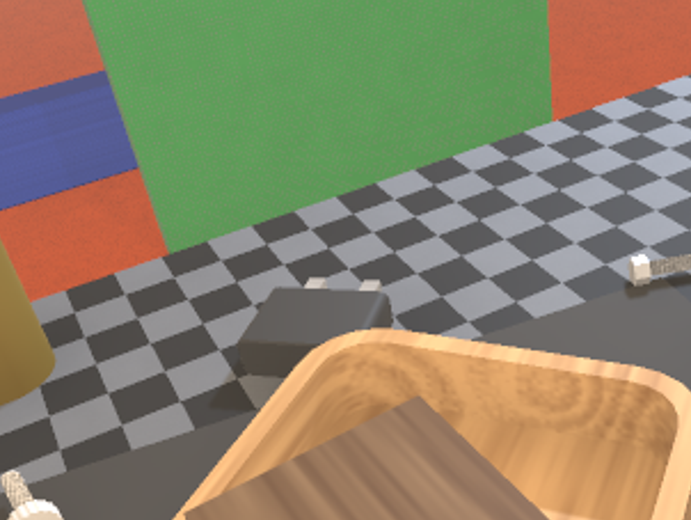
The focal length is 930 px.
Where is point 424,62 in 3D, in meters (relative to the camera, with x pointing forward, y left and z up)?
(1.871, -0.160, 0.385)

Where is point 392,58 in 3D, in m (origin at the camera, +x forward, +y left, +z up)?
(1.839, -0.095, 0.385)

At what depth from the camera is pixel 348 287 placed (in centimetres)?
36.8

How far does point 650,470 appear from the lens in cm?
25.2

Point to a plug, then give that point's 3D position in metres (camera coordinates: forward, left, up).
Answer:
(307, 324), at (0.322, 0.013, -0.022)

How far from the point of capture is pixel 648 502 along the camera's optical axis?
9.54 inches

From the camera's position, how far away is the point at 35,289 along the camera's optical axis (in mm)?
1832

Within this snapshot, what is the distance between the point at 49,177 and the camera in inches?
85.23

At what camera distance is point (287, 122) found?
1.81 meters

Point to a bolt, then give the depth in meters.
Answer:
(30, 516), 0.269 meters

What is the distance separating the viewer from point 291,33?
5.711ft

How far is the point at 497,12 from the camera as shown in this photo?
188.9 cm
